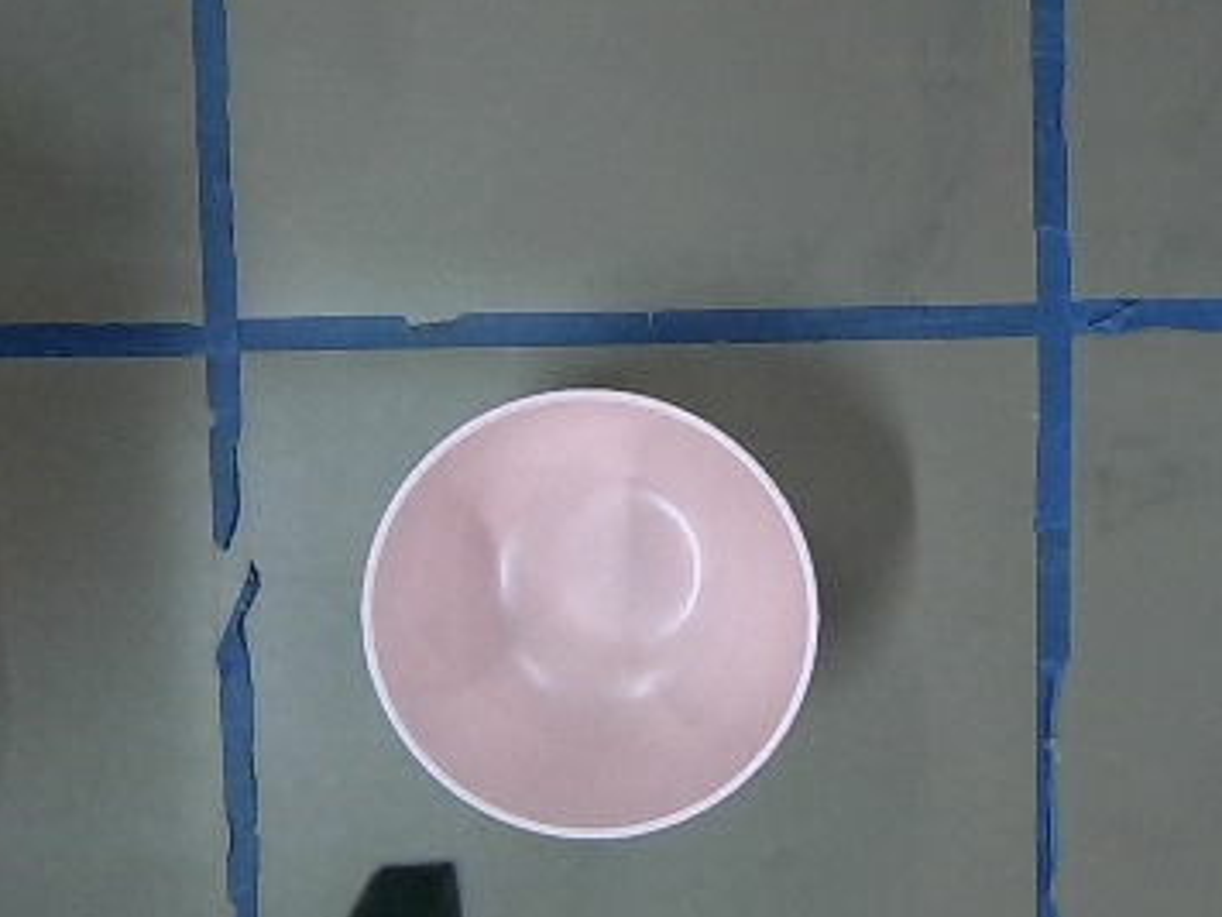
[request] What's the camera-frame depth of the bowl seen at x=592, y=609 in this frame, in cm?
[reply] Somewhere near 46.5 cm.
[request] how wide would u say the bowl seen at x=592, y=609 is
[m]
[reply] About 0.119 m.
